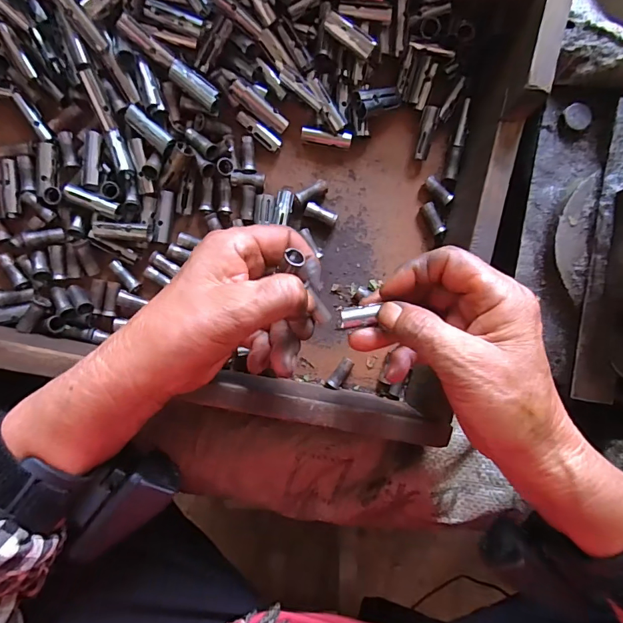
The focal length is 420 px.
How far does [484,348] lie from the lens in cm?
20.4

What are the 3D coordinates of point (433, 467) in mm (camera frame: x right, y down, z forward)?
(88, 113, 307)

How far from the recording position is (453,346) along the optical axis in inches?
8.11

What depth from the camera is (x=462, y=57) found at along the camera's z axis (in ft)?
1.03

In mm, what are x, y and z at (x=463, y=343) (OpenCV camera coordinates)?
(74, 16, 206)

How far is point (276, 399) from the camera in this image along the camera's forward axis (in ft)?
0.90

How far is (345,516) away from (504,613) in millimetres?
188

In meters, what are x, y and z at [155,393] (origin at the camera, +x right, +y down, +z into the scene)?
(-0.080, 0.042, 0.222)

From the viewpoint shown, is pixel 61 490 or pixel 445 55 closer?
pixel 61 490

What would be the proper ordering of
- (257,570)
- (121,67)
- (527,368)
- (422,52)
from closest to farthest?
(527,368) < (121,67) < (422,52) < (257,570)

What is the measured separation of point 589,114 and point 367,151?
0.506 ft

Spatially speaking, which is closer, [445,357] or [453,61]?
[445,357]

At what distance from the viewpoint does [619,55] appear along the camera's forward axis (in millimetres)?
272

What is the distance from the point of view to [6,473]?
0.21m

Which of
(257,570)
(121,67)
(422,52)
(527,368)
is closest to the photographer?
(527,368)

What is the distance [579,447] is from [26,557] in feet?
0.90

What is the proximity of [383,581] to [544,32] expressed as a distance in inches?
31.37

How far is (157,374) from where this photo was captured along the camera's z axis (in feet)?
0.68

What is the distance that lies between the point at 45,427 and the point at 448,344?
20.0 cm

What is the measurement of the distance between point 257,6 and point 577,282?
285 mm

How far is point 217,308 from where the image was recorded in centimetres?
20.2

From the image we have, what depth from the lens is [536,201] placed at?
30.0 cm

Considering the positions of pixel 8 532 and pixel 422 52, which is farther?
pixel 422 52
